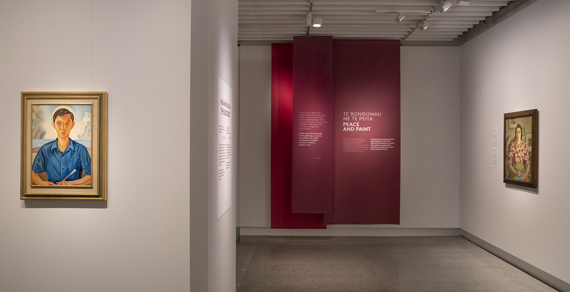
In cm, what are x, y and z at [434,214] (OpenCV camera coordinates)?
(316, 146, 720)

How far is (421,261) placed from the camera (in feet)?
18.3

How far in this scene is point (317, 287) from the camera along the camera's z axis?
4.52 meters

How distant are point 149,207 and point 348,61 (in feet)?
17.9

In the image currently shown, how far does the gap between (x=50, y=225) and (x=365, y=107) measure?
228 inches

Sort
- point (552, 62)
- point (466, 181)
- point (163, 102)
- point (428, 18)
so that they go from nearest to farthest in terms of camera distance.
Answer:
1. point (163, 102)
2. point (552, 62)
3. point (428, 18)
4. point (466, 181)

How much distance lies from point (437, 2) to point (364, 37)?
1822mm

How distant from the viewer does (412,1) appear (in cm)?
539

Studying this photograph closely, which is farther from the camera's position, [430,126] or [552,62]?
[430,126]

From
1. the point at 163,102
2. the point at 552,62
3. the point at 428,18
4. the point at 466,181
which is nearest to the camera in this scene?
the point at 163,102

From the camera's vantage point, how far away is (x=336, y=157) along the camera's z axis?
7035mm

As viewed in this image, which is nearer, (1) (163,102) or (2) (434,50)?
(1) (163,102)

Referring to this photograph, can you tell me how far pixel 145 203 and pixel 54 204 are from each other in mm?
733

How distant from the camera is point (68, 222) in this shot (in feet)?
8.86

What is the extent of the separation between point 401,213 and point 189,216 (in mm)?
5772

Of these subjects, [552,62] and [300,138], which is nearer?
[552,62]

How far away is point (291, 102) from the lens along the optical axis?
7.08 metres

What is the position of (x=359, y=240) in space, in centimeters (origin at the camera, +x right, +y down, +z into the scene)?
(152, 192, 691)

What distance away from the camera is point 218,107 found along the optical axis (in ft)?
8.91

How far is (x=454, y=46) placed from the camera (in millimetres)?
7254

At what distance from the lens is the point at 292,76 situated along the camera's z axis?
6.78 metres

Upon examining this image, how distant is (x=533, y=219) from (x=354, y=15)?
4.24m

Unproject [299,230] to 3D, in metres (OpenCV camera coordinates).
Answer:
(0.31, 1.80, 7.22)
